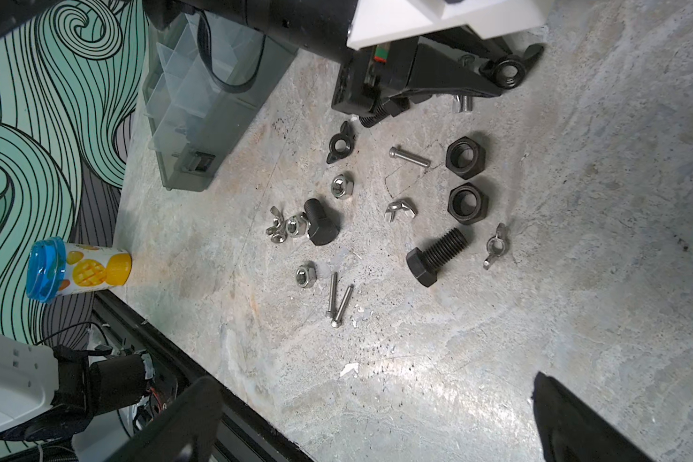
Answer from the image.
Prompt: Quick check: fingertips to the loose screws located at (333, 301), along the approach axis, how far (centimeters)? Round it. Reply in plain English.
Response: Estimated 16 cm.

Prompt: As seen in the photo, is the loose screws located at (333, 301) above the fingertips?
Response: Yes.

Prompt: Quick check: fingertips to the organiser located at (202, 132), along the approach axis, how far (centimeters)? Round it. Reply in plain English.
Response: Estimated 31 cm.

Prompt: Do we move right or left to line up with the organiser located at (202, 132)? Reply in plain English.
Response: Left!

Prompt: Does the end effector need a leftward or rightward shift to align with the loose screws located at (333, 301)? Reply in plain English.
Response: For the loose screws located at (333, 301), it's left.

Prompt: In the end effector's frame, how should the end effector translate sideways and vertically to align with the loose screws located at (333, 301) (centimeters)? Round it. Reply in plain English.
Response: The gripper should go 3 cm to the left and 10 cm down.

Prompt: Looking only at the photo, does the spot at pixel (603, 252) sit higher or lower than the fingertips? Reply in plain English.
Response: In the photo, the spot at pixel (603, 252) appears higher than the fingertips.

